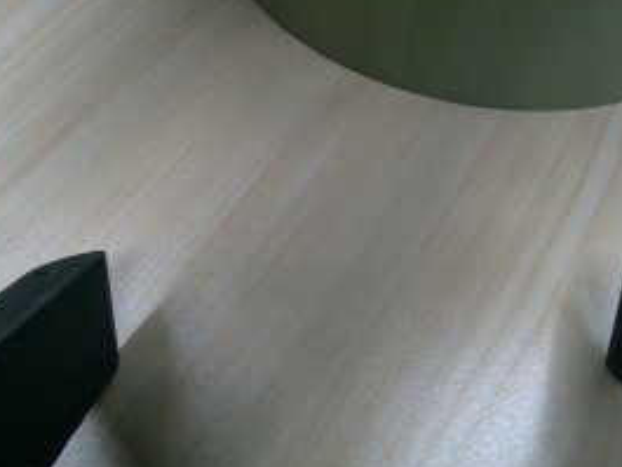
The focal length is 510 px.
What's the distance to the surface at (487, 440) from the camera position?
~91 mm
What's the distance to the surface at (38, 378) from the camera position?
~65 mm
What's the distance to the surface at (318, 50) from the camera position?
~133 mm
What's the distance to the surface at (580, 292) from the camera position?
~104 mm
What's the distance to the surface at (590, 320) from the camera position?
~101 mm
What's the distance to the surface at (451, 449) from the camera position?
~91 mm
